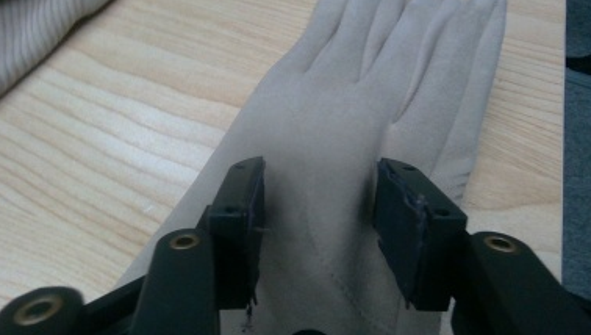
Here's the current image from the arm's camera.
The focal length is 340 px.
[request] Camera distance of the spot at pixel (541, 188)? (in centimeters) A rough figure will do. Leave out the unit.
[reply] 12
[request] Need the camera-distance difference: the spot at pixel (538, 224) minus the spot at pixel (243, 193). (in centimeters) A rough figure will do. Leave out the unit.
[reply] 4
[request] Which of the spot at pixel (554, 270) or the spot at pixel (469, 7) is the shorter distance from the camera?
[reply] spot at pixel (554, 270)
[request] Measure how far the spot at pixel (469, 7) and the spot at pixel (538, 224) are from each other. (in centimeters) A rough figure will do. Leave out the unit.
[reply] 9
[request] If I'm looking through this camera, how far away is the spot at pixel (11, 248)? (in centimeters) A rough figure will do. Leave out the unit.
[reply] 11
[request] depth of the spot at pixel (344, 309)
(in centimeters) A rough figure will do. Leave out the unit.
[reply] 8
